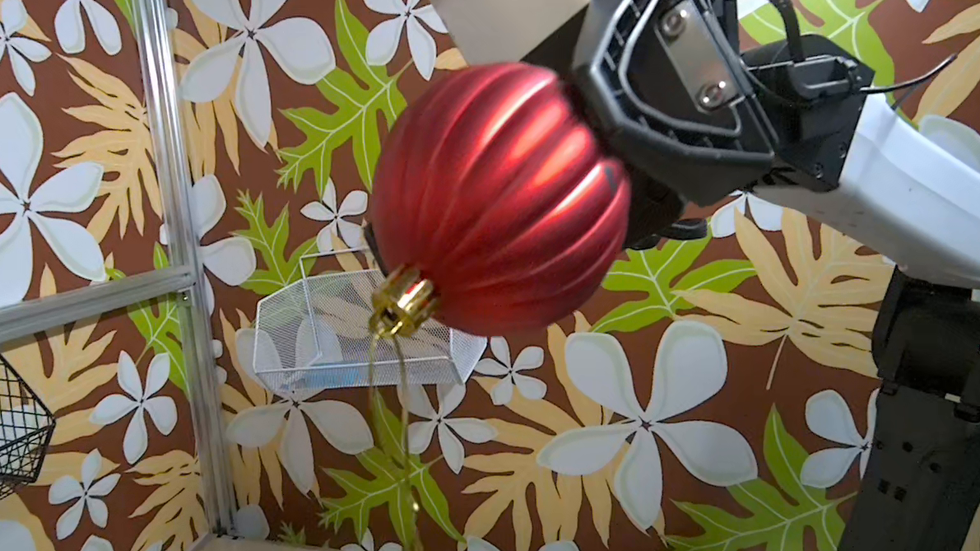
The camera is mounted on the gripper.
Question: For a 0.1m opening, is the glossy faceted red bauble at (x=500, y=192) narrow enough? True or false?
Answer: True

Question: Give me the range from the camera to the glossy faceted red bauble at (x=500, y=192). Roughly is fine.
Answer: 10cm

